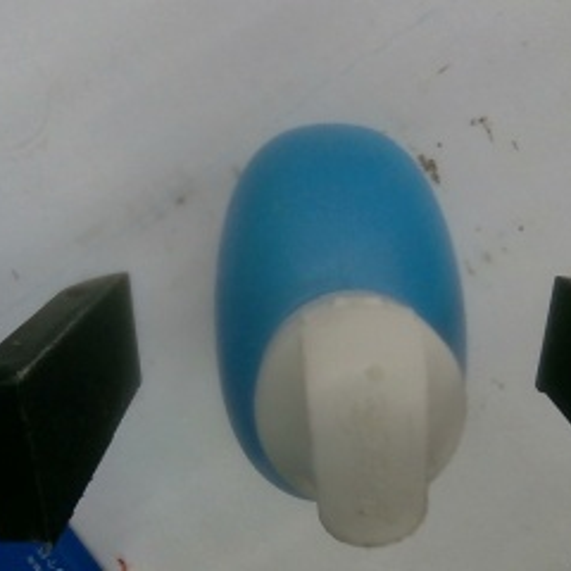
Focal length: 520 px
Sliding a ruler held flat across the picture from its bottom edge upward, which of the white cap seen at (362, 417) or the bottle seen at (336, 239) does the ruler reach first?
The white cap

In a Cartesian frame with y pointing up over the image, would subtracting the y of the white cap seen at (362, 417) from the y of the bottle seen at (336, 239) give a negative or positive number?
Positive

